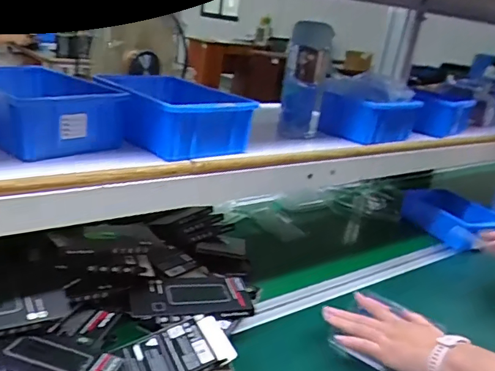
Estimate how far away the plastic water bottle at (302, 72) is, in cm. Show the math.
Edges: (314, 21), (297, 139)
True span ~ 17.4 cm
Span in pixels = sqrt((314 - 297)**2 + (139 - 21)**2) = 119 px
Focal length ~ 470 px
Depth = focal length * true span / span in pixels = 470 * 17.4 / 119 = 68.7 cm
